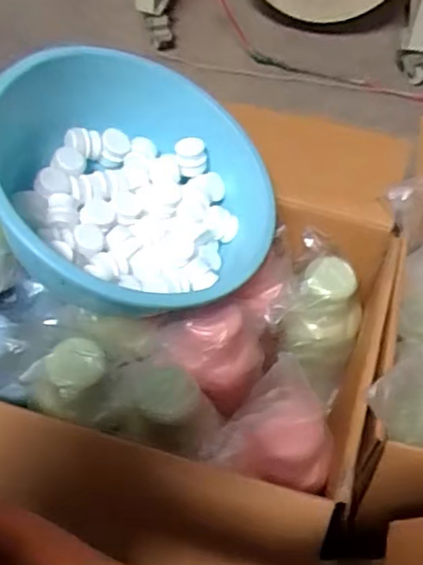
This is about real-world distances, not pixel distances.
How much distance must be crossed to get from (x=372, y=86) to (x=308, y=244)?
0.98 m

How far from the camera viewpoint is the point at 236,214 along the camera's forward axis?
870 millimetres

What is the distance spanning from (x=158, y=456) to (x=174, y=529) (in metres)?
0.09

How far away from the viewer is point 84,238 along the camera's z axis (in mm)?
782

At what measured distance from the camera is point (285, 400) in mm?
696

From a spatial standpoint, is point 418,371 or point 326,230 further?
point 326,230

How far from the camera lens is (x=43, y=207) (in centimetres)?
79.1

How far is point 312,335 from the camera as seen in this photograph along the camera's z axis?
2.881 ft

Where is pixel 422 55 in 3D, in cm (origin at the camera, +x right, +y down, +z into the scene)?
(55.0, -58.7, 161.3)

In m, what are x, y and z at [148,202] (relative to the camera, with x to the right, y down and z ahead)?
(-0.087, -0.109, 0.845)

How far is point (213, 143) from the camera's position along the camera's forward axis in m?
0.88

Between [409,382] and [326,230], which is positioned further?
[326,230]

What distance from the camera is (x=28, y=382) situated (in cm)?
73.1

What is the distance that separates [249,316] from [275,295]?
0.07 m

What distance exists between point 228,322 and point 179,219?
157mm

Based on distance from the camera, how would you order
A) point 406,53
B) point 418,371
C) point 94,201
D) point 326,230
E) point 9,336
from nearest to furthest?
point 418,371 → point 9,336 → point 94,201 → point 326,230 → point 406,53

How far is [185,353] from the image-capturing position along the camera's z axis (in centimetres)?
78.9

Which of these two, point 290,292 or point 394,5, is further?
point 394,5

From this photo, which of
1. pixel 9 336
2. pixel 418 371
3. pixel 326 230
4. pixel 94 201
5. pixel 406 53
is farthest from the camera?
pixel 406 53

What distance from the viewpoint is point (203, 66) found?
1.83m

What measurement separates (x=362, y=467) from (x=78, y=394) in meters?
0.35

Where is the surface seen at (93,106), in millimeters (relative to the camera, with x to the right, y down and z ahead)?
(-165, -245, 875)

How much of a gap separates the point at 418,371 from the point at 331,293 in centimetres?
20.0
